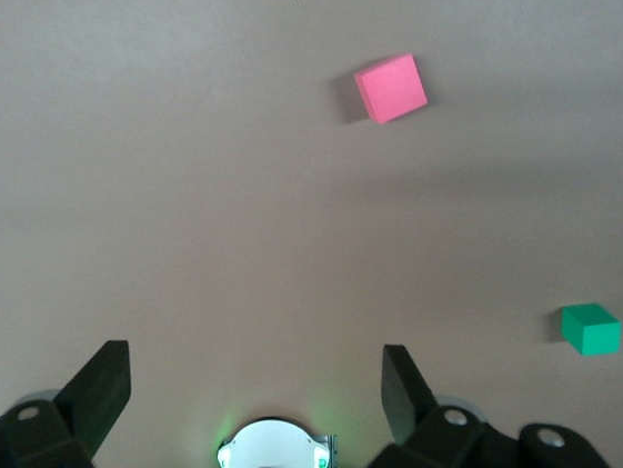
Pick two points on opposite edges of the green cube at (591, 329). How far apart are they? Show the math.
Physical size ~ 7.2 cm
Opposite edges: (591, 304), (591, 355)
Size in the image = 355 - 304 = 51 px
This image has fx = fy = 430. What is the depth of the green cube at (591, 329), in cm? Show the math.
Distance from the camera = focal length * physical size / size in the image = 430 * 7.2 / 51 = 60.7 cm
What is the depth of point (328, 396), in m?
0.69
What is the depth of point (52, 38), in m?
0.53
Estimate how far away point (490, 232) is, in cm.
59.7
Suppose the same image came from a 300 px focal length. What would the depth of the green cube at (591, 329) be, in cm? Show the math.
Distance from the camera = focal length * physical size / size in the image = 300 * 7.2 / 51 = 42.4 cm
